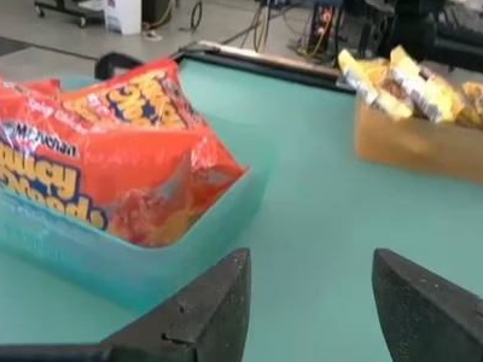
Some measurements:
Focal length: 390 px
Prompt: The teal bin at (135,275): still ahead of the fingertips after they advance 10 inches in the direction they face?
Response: No.

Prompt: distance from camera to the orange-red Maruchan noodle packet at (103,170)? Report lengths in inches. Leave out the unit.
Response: 8.9

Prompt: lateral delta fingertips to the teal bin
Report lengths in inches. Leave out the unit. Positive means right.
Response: -4.1

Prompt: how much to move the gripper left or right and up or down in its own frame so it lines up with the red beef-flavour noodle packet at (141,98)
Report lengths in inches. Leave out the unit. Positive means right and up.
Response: (-4.8, 0.9)

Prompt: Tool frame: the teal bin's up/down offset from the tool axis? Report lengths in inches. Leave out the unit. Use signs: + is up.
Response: -3.1

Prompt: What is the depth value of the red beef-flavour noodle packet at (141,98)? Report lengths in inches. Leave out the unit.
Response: 12.5

